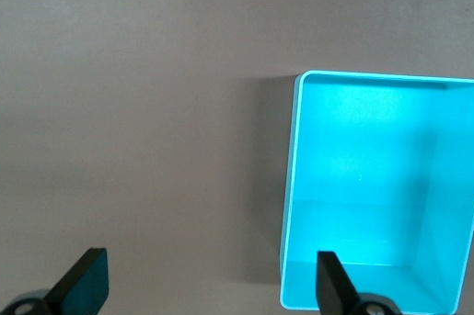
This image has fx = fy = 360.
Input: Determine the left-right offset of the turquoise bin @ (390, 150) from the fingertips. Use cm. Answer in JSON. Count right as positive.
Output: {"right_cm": 23.2}
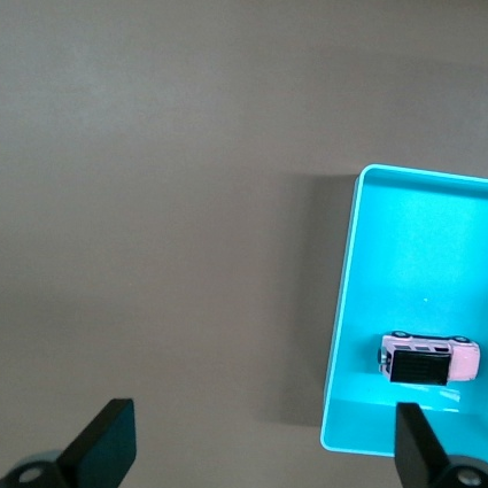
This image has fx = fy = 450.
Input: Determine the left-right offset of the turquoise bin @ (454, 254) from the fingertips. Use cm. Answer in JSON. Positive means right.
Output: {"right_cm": 20.4}
